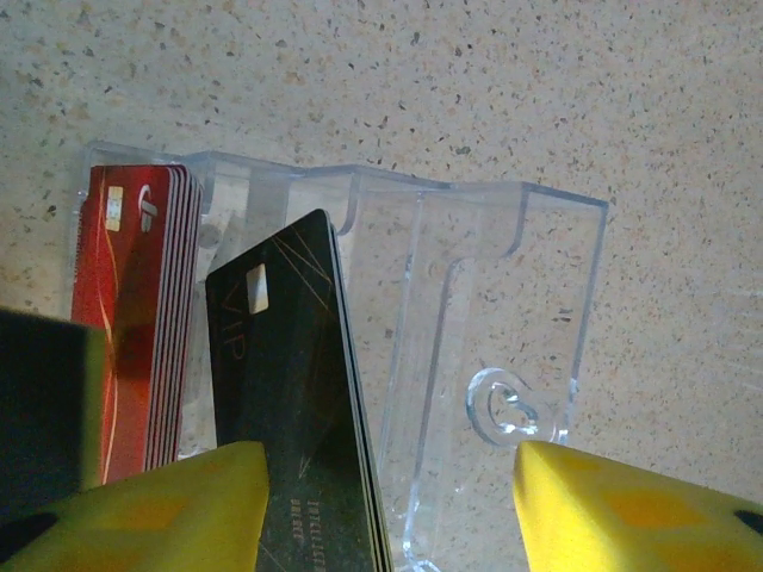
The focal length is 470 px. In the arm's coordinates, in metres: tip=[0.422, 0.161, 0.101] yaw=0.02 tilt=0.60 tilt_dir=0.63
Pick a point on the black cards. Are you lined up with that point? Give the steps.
Black cards: at (286, 358)
Where the gripper would land, going straight down: (271, 361)
Gap right in the picture ≈ -0.014 m (measured parallel to the ground, though from here the point appears right of the landing spot)
Gap up in the picture ≈ 0.019 m
Picture right, in the arm's axes = (cos(yaw), sin(yaw)) = (cos(0.02), sin(0.02)) = (1.000, 0.020)
Picture up, in the arm's axes = (-sin(yaw), cos(yaw)) = (-0.020, 1.000)
Move = gap right · picture right + gap up · picture up = -0.014 · (1.000, 0.020) + 0.019 · (-0.020, 1.000) = (-0.014, 0.019) m
New position = tip + move = (0.422, 0.161) + (-0.014, 0.019) = (0.408, 0.180) m
Length of the move = √((-0.014)² + 0.019²) = 0.024 m
Lined up (within 0.02 m)? 0.024 ≥ 0.02, so no
